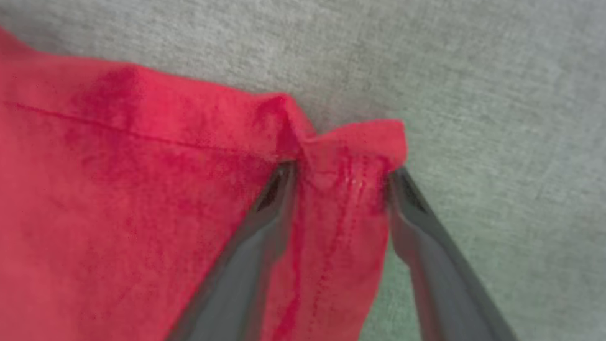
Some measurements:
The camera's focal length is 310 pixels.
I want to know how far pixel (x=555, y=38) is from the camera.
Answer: Approximately 8.0 centimetres.
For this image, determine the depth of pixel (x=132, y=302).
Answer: The depth is 10.5 centimetres.
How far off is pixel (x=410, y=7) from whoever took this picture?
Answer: Depth: 7.8 centimetres.
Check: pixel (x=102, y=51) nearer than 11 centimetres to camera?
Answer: yes
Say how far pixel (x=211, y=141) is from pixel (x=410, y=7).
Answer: I get 6.7 centimetres.
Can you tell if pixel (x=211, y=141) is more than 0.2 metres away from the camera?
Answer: no
